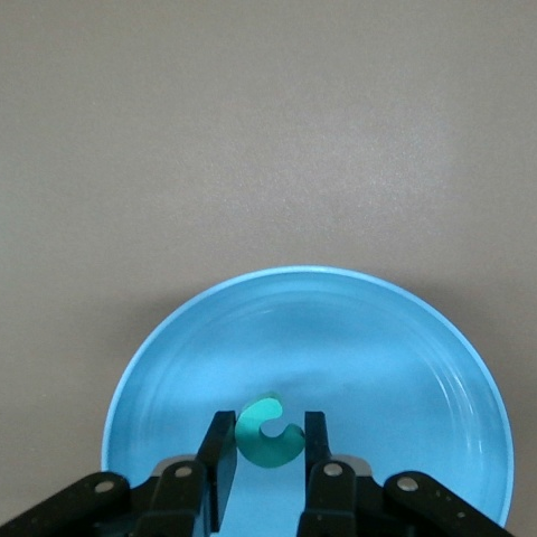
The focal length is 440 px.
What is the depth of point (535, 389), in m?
0.226
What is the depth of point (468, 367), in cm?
20.5
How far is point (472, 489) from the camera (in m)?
0.214
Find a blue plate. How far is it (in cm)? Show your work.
Pixel: (338, 340)
Opposite edges: (128, 365), (502, 404)
Span in the image = sqrt((502 - 128)**2 + (404 - 365)**2) = 376 px
Real span ~ 17.7 cm
Distance from the camera = focal length * real span / span in the image = 440 * 17.7 / 376 = 20.7 cm
